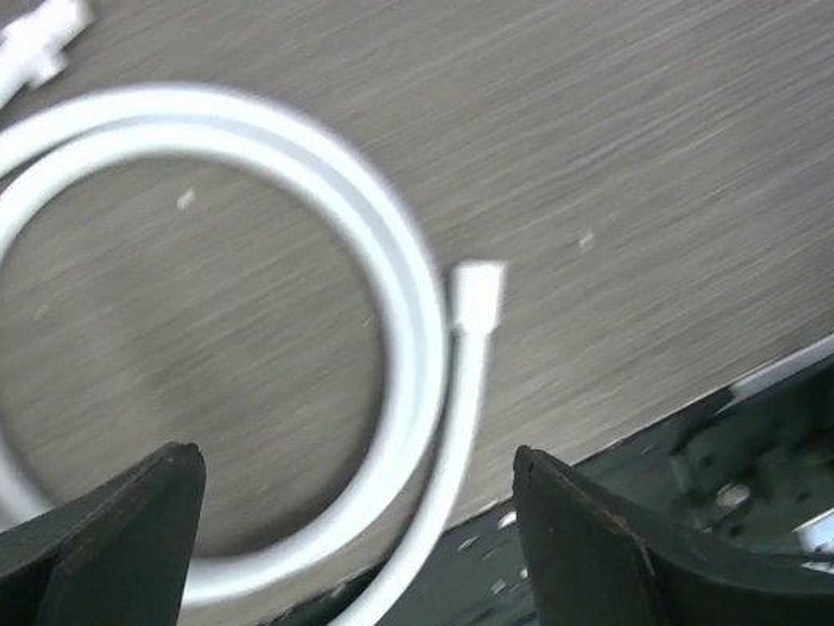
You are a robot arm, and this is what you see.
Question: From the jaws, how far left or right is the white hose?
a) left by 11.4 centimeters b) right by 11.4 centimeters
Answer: a

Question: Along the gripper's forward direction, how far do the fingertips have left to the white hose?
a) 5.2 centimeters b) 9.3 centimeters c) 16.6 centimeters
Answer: c

